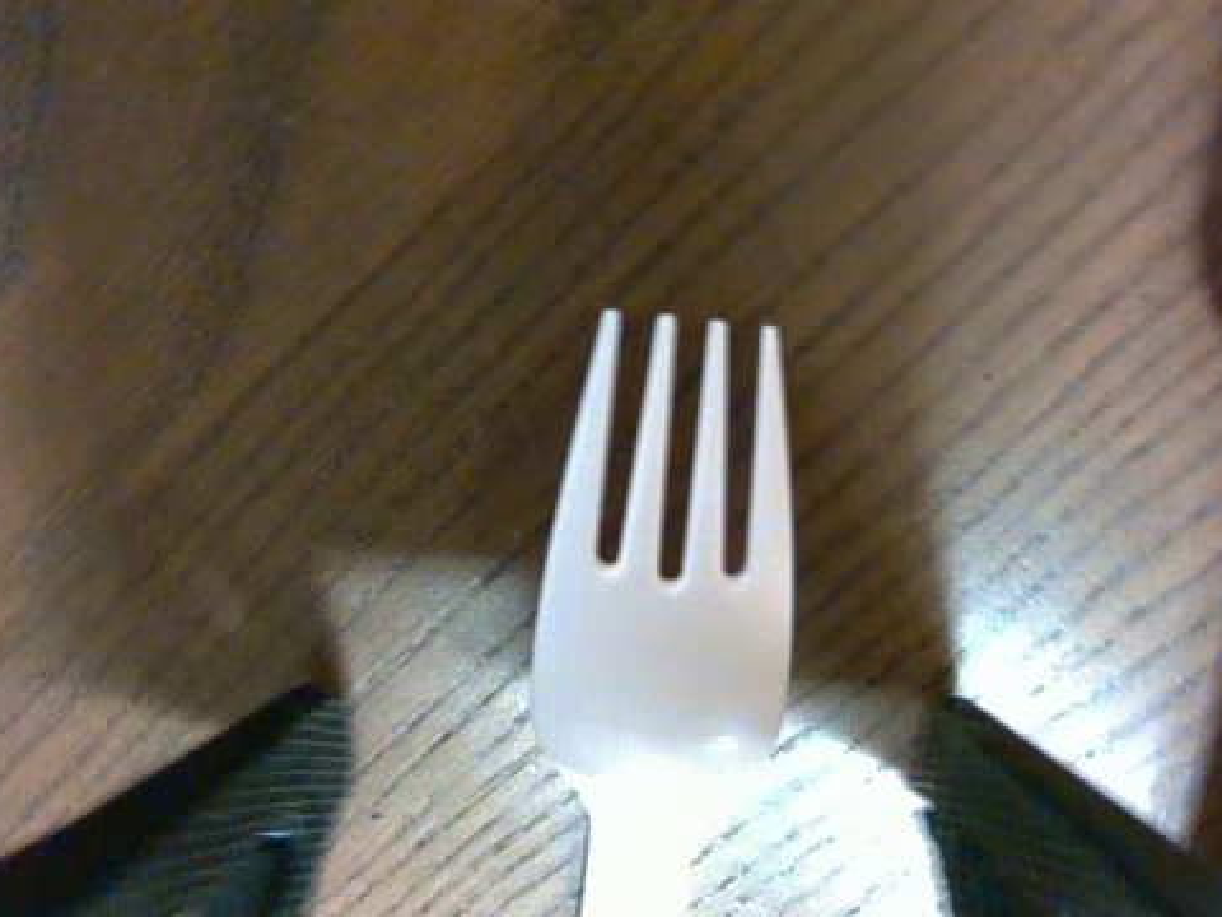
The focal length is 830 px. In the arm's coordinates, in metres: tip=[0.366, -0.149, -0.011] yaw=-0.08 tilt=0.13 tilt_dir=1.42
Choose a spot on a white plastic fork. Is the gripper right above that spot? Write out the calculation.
White plastic fork: at (663, 650)
Going straight down, the gripper lands at: (627, 758)
Gap right in the image ≈ 0.004 m
Gap up in the image ≈ 0.014 m
Image right, in the arm's axes = (cos(yaw), sin(yaw)) = (cos(-0.08), sin(-0.08)) = (0.997, -0.080)
Image up, in the arm's axes = (-sin(yaw), cos(yaw)) = (0.080, 0.997)
Move = gap right × image right + gap up × image up = 0.004 × (0.997, -0.080) + 0.014 × (0.080, 0.997) = (0.005, 0.014) m
New position = tip + move = (0.366, -0.149) + (0.005, 0.014) = (0.371, -0.135) m
Distance to move = √(0.005² + 0.014²) = 0.015 m
Lined up (within 0.02 m)? 0.015 < 0.02, so yes
